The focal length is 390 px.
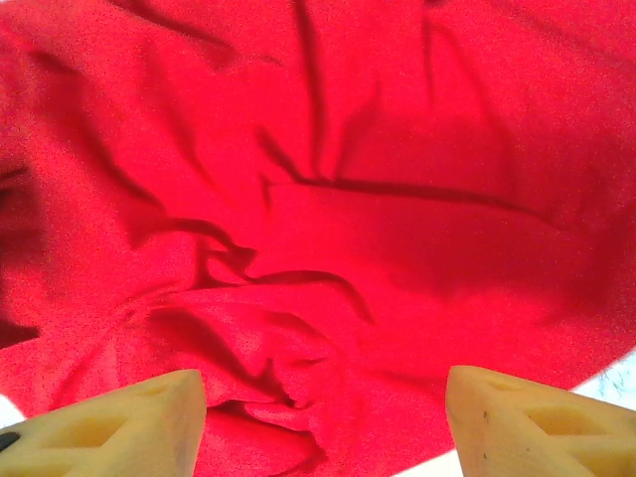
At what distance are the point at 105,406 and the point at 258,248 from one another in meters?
0.157

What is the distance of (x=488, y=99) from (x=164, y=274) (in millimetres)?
207

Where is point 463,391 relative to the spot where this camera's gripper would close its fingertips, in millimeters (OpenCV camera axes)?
(30, -2, -9)

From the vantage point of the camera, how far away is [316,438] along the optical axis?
0.198m

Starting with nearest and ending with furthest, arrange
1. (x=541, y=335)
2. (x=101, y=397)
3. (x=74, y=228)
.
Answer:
(x=101, y=397) → (x=541, y=335) → (x=74, y=228)

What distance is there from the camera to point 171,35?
0.217 meters

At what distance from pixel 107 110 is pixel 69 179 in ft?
0.152

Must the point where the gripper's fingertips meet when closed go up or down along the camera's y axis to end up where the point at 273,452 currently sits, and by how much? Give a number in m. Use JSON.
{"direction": "down", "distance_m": 0.075}

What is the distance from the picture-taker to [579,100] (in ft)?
0.697

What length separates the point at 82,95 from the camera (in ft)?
0.761

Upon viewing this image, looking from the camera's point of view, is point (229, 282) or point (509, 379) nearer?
point (509, 379)

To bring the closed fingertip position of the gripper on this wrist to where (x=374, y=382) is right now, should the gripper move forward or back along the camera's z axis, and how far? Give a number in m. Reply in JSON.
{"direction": "forward", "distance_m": 0.110}

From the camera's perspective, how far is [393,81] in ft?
0.738

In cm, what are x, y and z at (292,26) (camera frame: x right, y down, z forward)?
(-1.7, -12.9, 23.4)

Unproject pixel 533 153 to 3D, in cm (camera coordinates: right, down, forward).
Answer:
(11.7, -4.7, 21.2)

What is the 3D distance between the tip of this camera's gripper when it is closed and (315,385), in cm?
11.3

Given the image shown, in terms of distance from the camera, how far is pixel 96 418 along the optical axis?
0.071 meters

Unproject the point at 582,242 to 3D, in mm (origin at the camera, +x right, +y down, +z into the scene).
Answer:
(137, 2, 201)

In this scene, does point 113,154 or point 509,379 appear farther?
point 113,154

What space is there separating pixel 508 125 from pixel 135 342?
0.756 ft

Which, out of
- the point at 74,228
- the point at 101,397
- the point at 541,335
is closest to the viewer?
the point at 101,397

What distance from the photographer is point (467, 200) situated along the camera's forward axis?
8.52 inches

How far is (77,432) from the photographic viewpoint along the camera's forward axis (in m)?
0.069

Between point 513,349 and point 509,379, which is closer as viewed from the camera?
point 509,379

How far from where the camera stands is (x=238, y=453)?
0.655ft

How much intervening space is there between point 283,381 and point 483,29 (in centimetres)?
22.5

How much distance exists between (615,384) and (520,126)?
144 mm
